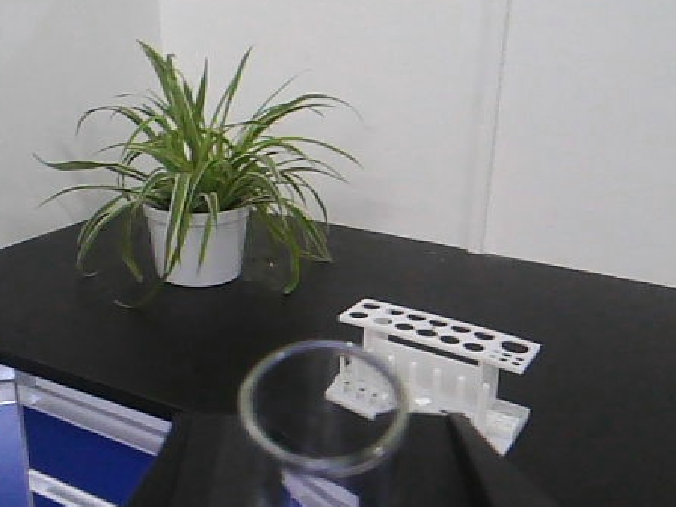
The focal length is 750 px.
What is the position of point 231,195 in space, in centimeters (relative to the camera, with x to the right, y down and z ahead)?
(-16.5, -9.0, 115.2)

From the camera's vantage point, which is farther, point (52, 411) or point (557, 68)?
point (557, 68)

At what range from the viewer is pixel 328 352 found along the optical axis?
0.110m

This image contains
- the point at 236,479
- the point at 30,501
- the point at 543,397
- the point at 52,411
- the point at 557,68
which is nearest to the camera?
the point at 236,479

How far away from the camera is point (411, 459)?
0.332ft

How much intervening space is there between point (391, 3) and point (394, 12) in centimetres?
1.7

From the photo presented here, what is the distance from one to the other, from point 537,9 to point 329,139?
449 millimetres

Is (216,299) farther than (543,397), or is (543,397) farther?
(216,299)

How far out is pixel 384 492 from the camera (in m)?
0.094

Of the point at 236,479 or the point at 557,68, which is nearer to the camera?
the point at 236,479

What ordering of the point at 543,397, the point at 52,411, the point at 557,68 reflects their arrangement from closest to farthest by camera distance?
the point at 543,397 < the point at 52,411 < the point at 557,68

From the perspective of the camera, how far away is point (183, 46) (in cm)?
157.0

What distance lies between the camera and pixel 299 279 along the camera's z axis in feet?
4.046

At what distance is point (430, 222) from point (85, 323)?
0.682 metres

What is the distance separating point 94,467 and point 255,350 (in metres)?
0.272

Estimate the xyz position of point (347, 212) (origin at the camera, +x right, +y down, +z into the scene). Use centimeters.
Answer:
(2.0, -8.3, 150.9)

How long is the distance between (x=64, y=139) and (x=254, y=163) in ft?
1.510

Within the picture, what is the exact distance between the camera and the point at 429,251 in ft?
4.585

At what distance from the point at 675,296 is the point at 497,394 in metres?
0.487

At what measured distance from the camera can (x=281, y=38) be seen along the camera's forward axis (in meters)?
1.464

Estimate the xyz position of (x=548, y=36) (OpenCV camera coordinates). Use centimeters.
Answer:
(34.4, -35.5, 124.9)

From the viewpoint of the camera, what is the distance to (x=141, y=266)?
1.259m

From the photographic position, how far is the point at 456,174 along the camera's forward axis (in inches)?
54.55
